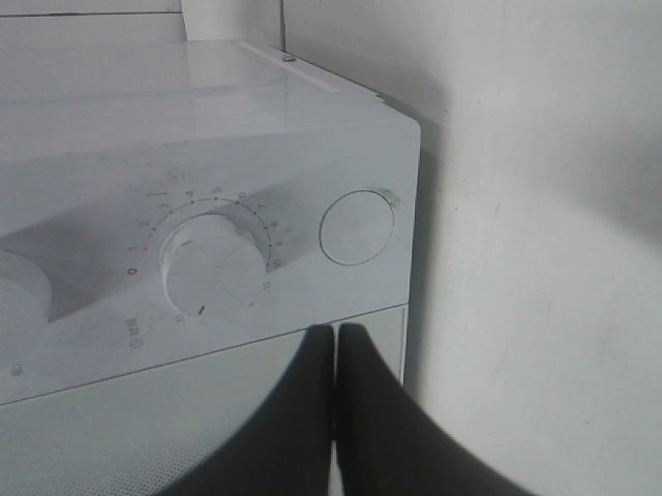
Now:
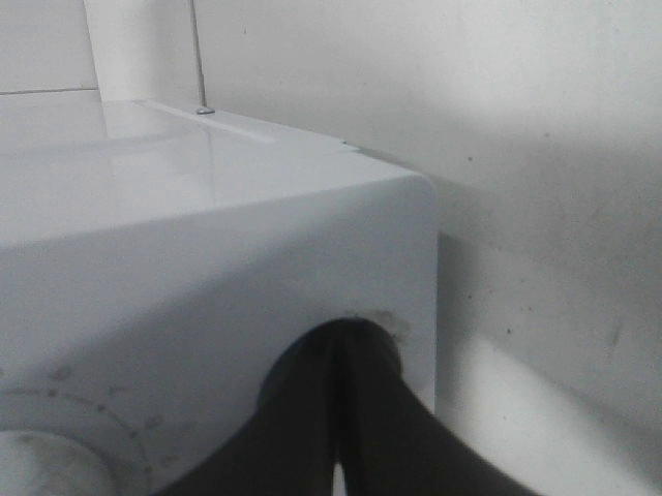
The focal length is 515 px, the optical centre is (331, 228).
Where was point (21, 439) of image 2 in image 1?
[226, 218]
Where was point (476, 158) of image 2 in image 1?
[449, 111]
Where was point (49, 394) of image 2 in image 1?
[236, 203]
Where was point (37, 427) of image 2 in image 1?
[230, 216]
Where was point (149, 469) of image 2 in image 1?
[270, 246]
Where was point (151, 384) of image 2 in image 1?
[275, 206]
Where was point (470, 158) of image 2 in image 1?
[446, 111]
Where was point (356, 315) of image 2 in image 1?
[372, 189]
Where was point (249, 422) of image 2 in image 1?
on the gripper
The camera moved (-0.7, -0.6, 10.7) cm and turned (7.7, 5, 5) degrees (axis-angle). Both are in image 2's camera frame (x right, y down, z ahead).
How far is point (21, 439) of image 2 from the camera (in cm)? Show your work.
Match in image 1: (226, 218)
Lens distortion: small
Corrected for the turn = (226, 218) rotated by (-7.7, -5, -5) degrees = (180, 299)
Shift in x = 180 - 21 = 159 px
Pixels from centre = 180 - 331 = -151 px
Depth = (focal length × move right - pixels from centre × move ahead) / shift = (515 × (-0.7) - (-151) × 10.7) / 159 = (-360.5 - (-1615.7)) / 159 = 1255.2 / 159 = 7.9 cm
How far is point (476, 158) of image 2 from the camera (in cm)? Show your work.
Match in image 1: (449, 111)
Lens distortion: small
Corrected for the turn = (449, 111) rotated by (-7.7, -5, -5) degrees = (393, 176)
Shift in x = 393 - 476 = -83 px
Pixels from centre = 393 - 331 = 62 px
Depth = (focal length × move right - pixels from centre × move ahead) / shift = (515 × (-0.7) - 62 × 10.7) / (-83) = (-360.5 - 663.4) / (-83) = -1023.9 / (-83) = 12.3 cm
